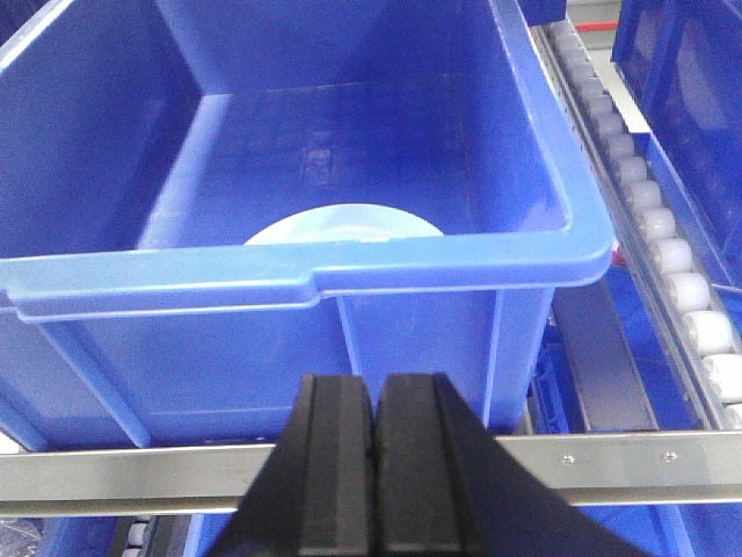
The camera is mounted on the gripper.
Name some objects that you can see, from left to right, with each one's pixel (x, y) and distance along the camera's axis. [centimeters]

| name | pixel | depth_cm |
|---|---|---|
| blue plastic bin | [142, 144] | 55.6 |
| white round plate | [366, 223] | 44.7 |
| blue plastic bin | [679, 59] | 48.3 |
| metal roller track | [686, 367] | 39.4 |

